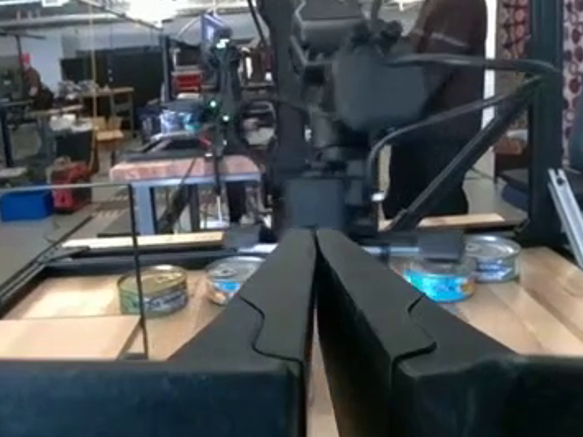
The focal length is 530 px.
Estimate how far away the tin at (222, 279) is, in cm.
71.3
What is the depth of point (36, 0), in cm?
448.3
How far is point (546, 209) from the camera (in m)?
0.755
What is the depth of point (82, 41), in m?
4.614
